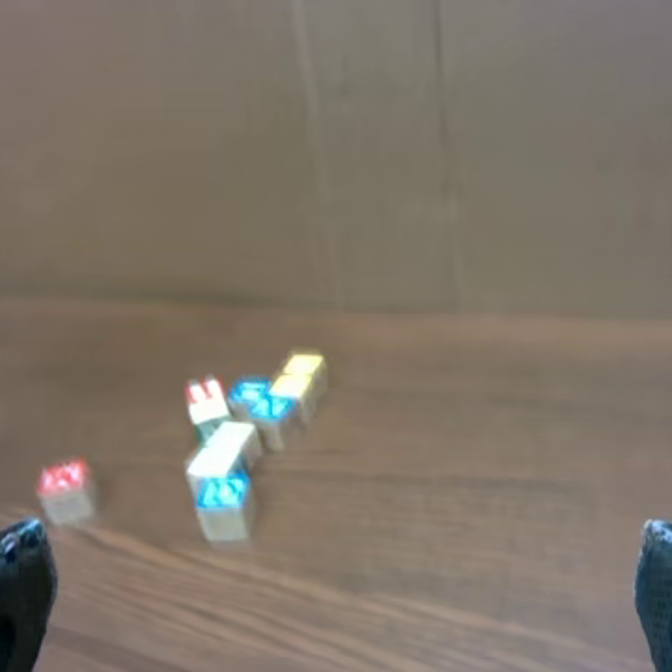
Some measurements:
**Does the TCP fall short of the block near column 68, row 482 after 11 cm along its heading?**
Yes.

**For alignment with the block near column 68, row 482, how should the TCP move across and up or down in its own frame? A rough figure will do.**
Left 8 in / down 8 in.

